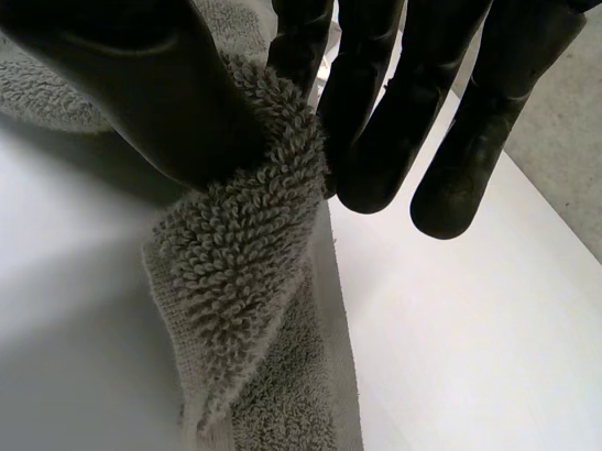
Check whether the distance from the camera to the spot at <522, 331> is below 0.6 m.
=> Yes.
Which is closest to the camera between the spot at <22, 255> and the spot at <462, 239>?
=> The spot at <22, 255>.
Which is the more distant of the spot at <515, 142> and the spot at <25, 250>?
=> The spot at <515, 142>.
